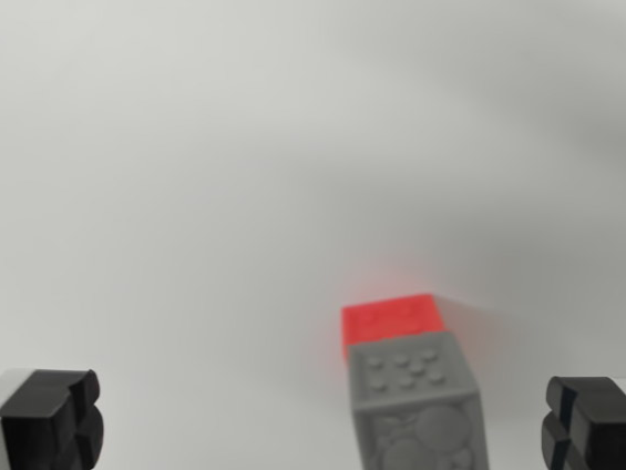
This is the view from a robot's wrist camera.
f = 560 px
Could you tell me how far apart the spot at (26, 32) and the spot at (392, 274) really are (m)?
~0.231m.
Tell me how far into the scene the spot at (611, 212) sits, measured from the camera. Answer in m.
~0.309m.
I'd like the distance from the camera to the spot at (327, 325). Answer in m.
~0.335m.
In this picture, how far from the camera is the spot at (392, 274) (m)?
~0.324m.
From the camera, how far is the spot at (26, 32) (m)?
~0.294m.
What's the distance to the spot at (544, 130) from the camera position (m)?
~0.298m.
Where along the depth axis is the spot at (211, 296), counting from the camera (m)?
~0.332m.
